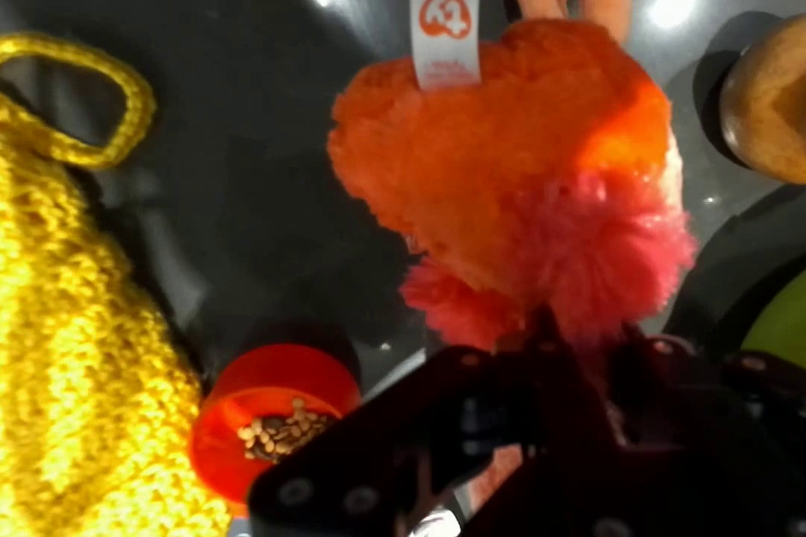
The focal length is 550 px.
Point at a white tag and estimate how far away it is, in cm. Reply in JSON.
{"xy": [456, 68], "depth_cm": 12.7}
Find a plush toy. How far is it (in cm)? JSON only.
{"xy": [516, 168], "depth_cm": 12.6}
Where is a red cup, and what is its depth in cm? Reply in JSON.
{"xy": [283, 371], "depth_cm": 20.7}
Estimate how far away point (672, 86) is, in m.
0.246
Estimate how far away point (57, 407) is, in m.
0.194
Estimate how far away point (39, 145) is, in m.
0.203
